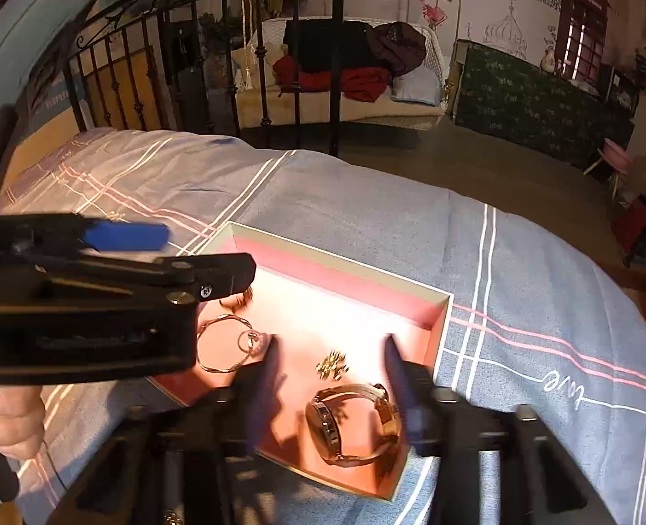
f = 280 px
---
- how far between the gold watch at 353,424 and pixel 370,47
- approx. 160.0 cm
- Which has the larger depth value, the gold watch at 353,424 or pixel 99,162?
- pixel 99,162
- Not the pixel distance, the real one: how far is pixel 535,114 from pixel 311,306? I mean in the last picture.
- approx. 254.0 cm
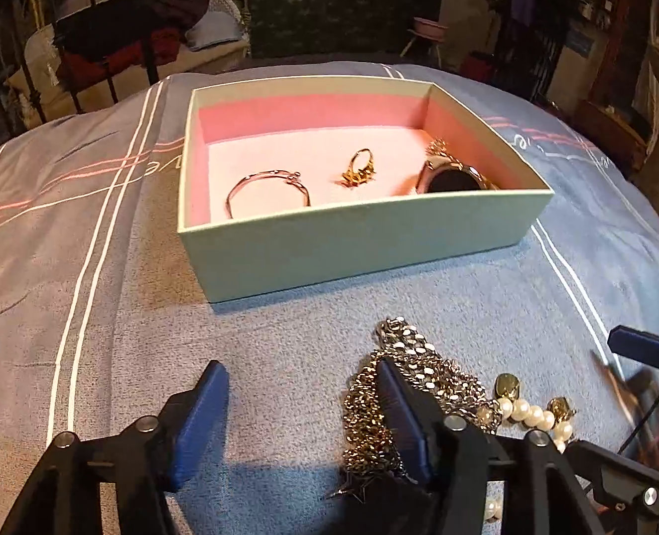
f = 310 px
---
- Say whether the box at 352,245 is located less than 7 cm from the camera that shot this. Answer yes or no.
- no
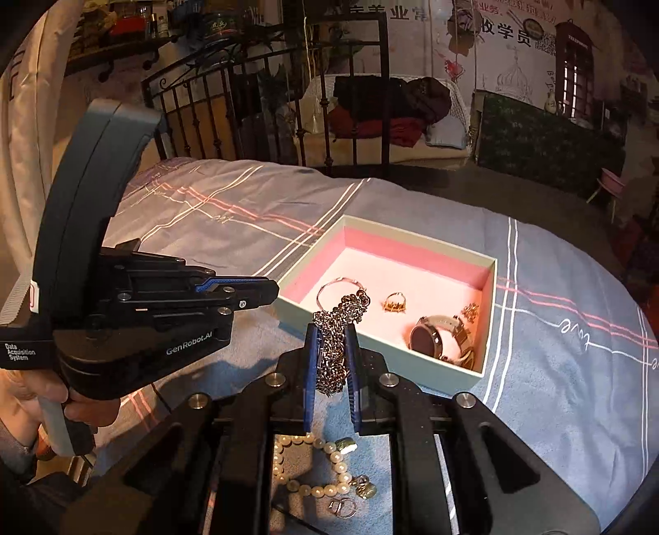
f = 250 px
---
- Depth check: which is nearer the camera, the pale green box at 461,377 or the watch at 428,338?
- the pale green box
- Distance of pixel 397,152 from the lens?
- approx. 130.7 cm
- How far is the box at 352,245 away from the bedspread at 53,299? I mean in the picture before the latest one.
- approx. 18.4 cm
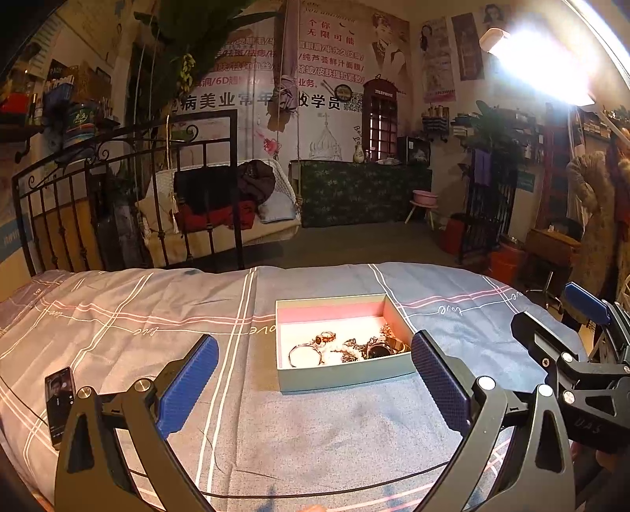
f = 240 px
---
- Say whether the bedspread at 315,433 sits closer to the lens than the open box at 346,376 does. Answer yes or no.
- yes
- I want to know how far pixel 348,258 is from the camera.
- approx. 200.0 cm
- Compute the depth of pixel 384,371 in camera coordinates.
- approx. 30.1 cm
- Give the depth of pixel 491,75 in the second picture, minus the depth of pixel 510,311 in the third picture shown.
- 123.7 cm
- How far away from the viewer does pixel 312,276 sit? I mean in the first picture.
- approx. 25.1 cm
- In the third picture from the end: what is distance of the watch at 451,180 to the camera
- approx. 16.6 cm
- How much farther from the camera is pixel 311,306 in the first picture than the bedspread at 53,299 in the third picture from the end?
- 11.5 cm
